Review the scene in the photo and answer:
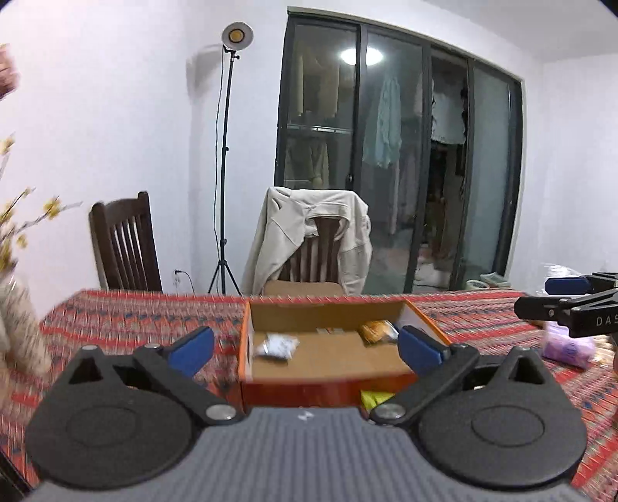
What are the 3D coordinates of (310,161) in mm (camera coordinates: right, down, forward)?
(23, -694, 2015)

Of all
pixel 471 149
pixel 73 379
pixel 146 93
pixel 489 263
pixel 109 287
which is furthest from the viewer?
pixel 489 263

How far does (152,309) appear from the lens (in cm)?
57.6

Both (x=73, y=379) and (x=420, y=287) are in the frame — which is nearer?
(x=73, y=379)

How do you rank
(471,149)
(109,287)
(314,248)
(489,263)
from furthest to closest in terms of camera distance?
(489,263) > (471,149) > (314,248) > (109,287)

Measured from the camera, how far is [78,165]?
21.97 inches

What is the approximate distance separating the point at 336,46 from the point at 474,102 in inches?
50.07

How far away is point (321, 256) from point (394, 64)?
5.470 feet

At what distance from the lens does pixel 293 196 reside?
127.0 cm

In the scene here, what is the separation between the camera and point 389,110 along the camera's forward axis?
1943mm

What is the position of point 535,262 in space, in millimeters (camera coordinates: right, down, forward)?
(2168, 46, 2108)

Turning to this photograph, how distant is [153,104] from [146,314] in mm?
967

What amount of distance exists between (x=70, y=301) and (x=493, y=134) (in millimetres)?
2963

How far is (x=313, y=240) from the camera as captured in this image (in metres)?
1.332

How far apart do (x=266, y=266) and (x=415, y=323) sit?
2.832 feet

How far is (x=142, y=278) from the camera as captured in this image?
97.1cm

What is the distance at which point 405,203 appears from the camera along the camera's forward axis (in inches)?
87.92

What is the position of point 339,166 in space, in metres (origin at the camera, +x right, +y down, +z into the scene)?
(0.235, -0.672, 2.039)

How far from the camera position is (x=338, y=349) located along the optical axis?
499 millimetres

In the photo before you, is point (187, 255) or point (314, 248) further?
point (187, 255)

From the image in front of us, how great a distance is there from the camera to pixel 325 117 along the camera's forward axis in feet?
6.282

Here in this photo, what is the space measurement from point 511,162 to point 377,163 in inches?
53.64
